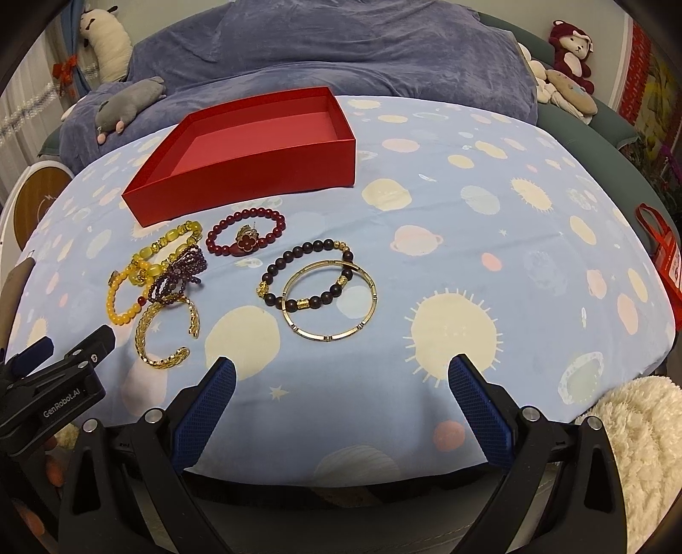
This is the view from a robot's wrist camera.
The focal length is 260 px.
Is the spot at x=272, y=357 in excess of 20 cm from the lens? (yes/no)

no

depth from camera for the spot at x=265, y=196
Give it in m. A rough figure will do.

I'd estimate 0.24 m.

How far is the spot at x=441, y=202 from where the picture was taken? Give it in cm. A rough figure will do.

23 cm.

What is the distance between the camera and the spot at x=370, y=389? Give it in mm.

141 mm or so.

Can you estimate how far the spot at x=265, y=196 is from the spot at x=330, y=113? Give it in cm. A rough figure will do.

Somewhere around 22 cm.

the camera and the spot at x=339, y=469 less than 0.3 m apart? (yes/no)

yes

